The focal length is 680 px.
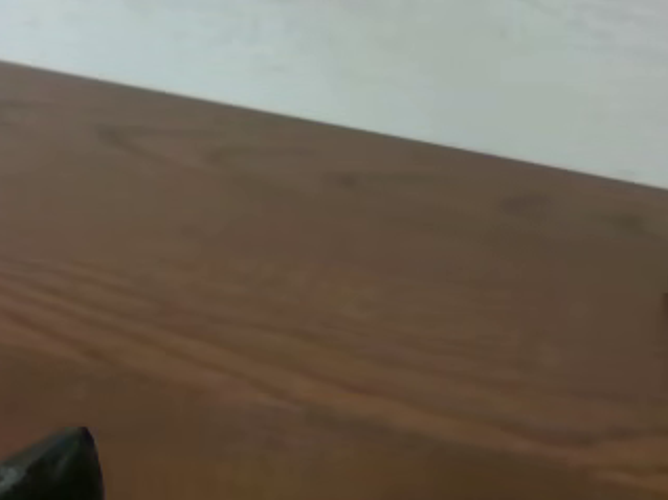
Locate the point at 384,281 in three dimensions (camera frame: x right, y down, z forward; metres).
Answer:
(0.033, 0.020, 0.426)

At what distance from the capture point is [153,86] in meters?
0.670

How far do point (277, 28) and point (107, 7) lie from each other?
0.529ft

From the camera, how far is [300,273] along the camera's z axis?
427 mm

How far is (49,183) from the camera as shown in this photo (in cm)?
50.0

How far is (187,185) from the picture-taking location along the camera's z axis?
51.3cm

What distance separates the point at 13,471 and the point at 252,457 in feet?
0.763

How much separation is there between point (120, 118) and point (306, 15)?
0.593ft

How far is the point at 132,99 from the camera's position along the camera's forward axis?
2.100 feet

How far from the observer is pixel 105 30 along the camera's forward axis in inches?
25.74

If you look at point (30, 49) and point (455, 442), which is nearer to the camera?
point (455, 442)

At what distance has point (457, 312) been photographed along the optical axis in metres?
0.404

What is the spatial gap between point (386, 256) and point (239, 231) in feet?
0.325

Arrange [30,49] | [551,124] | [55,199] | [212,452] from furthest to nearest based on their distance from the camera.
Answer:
1. [30,49]
2. [551,124]
3. [55,199]
4. [212,452]

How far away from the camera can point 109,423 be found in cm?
32.1

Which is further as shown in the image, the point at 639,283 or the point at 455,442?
the point at 639,283

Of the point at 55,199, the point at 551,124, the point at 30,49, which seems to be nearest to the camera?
the point at 55,199

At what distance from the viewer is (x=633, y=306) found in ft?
1.381

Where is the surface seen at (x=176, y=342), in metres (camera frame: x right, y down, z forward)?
(-0.080, 0.048, 0.369)

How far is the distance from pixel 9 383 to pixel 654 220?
456mm

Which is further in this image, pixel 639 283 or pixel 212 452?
pixel 639 283

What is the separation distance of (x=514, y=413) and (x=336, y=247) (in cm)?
17.0

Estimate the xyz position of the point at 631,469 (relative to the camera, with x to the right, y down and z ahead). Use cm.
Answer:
(14.1, 10.5, 30.9)
